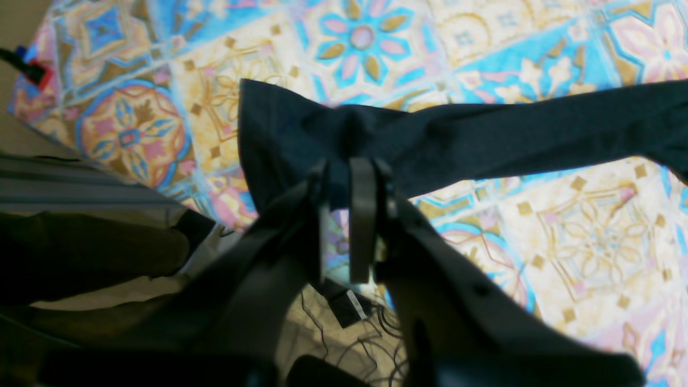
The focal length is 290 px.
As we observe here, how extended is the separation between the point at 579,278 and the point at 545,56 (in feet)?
0.456

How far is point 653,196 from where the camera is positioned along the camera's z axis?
0.171m

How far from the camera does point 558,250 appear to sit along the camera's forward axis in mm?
175

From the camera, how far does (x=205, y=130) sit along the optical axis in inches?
8.18

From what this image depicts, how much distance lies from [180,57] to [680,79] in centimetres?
33.1

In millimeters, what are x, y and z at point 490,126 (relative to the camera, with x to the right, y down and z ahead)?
(89, -44, 184)

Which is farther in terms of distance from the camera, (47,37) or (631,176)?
(47,37)

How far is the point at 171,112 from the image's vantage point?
0.212 m

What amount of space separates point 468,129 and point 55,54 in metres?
0.324

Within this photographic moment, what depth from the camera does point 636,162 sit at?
17.4 cm

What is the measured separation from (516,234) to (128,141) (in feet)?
0.906

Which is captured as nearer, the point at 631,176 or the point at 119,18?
the point at 631,176

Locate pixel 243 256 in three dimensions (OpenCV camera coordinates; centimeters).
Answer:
(-2.6, 1.4, 7.0)

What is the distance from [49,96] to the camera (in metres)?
0.227

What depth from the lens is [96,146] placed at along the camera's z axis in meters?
0.217

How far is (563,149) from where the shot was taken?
17.8 cm
